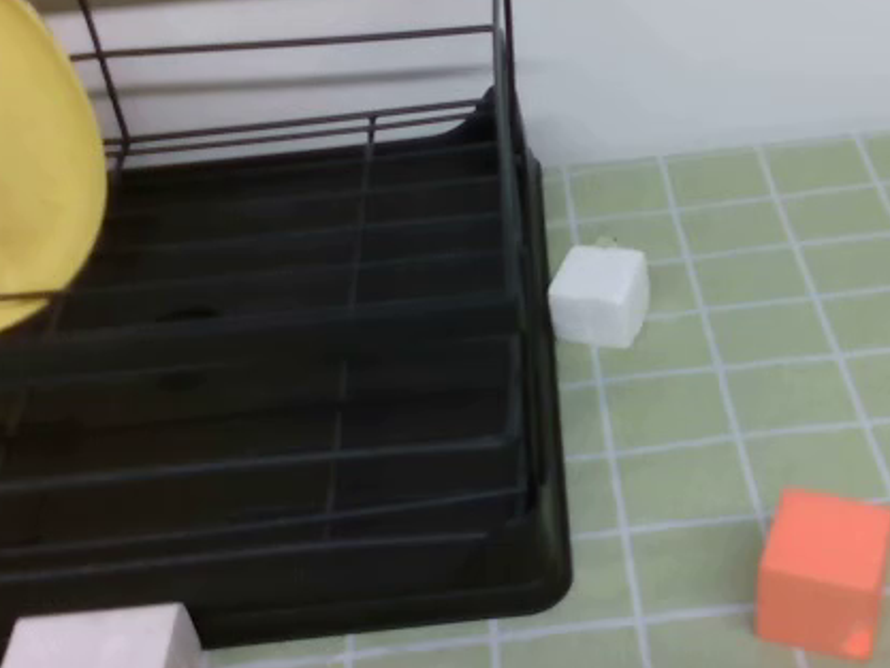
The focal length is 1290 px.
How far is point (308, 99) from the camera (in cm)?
65.5
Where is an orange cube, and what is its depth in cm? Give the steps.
Position in the image: (824, 570)
Opposite edges: (808, 649), (836, 498)
Apparent size = sqrt((836 - 808)**2 + (649 - 498)**2) = 154 px
True size ~ 5.0 cm
Distance = focal length * true size / apparent size = 1290 * 5.0 / 154 = 41.9 cm
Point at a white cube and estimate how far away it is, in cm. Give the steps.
Position in the image: (596, 295)
Opposite edges: (549, 296), (649, 296)
Apparent size = 649 - 549 = 100 px
True size ~ 4.5 cm
Distance = focal length * true size / apparent size = 1290 * 4.5 / 100 = 58.0 cm
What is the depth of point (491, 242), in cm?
57.6
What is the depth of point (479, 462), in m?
0.45
